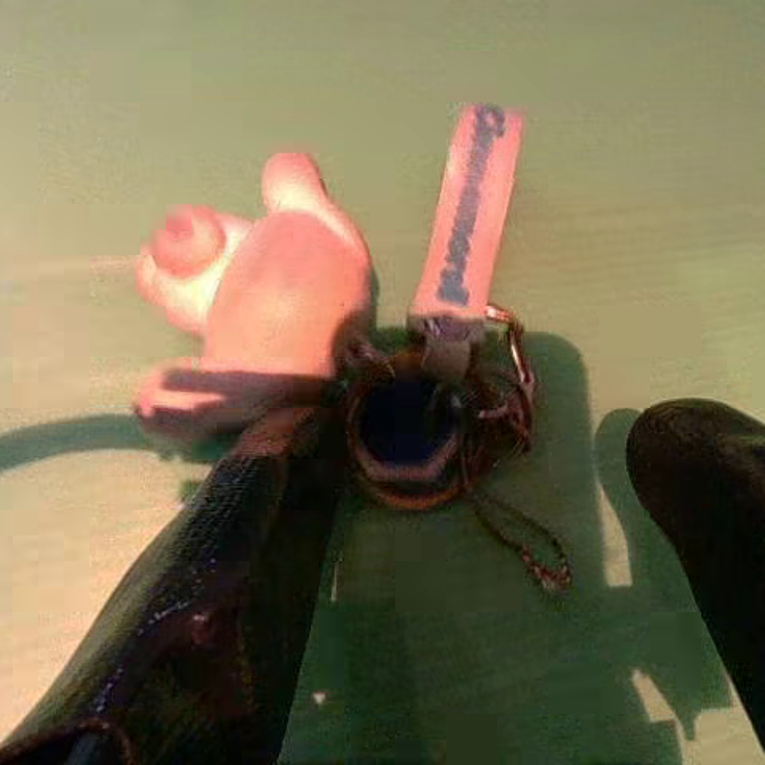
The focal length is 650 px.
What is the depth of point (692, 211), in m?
0.146
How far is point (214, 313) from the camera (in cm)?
9.8
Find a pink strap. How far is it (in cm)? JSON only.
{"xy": [467, 207], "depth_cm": 11.8}
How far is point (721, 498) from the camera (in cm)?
7.8
